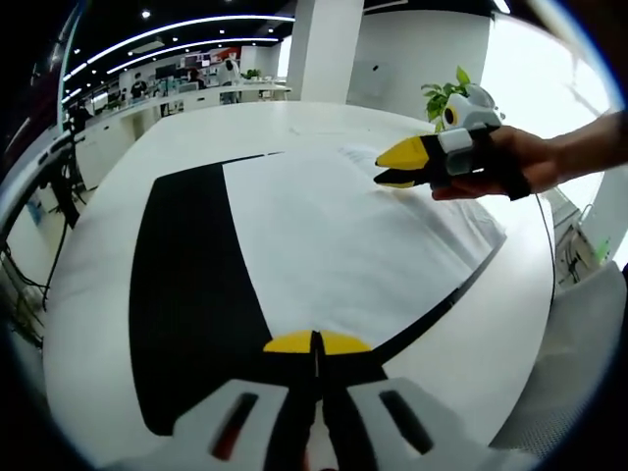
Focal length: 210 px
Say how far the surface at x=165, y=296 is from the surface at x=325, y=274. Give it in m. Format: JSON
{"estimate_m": 0.128}

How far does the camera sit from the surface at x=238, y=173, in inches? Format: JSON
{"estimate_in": 10.2}

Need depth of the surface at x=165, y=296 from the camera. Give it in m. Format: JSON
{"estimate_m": 0.122}

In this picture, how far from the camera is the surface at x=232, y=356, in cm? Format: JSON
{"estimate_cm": 10.4}

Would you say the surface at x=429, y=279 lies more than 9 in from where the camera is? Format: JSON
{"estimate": false}

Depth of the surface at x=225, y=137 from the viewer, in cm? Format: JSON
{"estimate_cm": 37.5}

